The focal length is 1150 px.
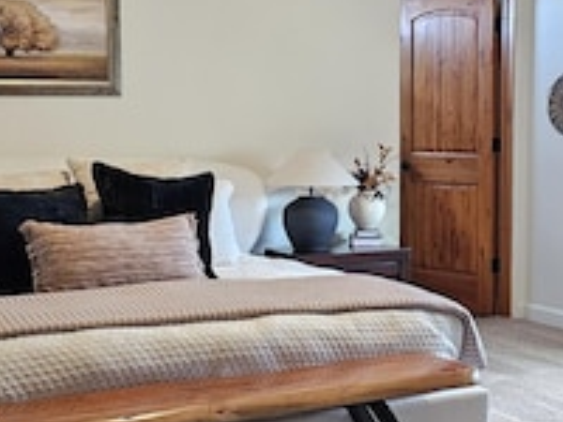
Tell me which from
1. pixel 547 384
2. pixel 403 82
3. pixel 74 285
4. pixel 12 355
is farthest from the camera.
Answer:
pixel 403 82

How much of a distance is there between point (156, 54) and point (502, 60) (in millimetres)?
2121

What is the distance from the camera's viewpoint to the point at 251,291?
3.96 metres

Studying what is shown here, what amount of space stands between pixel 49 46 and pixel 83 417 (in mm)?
2731

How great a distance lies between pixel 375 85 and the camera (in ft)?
20.7

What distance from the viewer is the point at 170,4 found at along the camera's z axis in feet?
18.8

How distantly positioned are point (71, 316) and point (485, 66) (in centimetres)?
383

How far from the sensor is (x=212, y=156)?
5.88 metres

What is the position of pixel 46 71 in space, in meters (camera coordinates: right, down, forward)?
(-1.08, -0.65, 5.45)

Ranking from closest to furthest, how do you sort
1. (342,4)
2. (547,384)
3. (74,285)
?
(74,285)
(547,384)
(342,4)

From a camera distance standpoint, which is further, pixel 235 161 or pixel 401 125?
pixel 401 125

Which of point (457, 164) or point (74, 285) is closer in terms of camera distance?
point (74, 285)

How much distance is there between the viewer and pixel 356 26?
20.3 ft

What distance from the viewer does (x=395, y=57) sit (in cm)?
635

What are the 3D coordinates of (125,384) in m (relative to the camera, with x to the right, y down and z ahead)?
(-0.45, 0.50, 3.42)

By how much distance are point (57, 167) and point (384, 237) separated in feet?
5.88

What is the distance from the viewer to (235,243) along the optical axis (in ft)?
17.3

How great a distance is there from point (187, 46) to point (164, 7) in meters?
0.22

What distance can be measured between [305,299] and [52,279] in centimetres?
96

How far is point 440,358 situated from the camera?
3761 mm

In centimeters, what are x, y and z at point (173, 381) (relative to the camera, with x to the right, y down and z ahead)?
(-32, 51, 348)

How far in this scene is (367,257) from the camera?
5.66 meters

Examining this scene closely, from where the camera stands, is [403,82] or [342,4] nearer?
[342,4]
